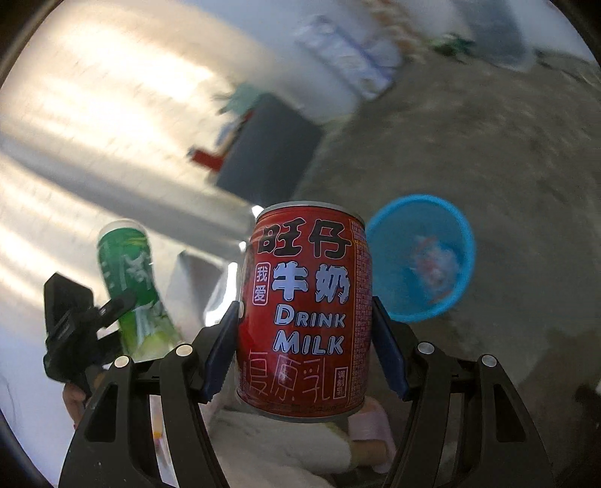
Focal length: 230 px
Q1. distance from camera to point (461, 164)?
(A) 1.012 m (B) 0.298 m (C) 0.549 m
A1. (C) 0.549 m

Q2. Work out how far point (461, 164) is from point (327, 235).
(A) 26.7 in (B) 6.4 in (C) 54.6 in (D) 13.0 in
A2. (A) 26.7 in

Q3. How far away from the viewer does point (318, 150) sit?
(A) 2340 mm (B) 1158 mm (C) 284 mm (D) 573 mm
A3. (B) 1158 mm

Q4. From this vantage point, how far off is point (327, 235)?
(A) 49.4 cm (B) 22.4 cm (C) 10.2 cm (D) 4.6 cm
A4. (C) 10.2 cm

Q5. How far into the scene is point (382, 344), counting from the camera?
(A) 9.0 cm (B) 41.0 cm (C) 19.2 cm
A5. (A) 9.0 cm

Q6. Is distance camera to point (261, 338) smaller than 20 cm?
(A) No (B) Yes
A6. (B) Yes

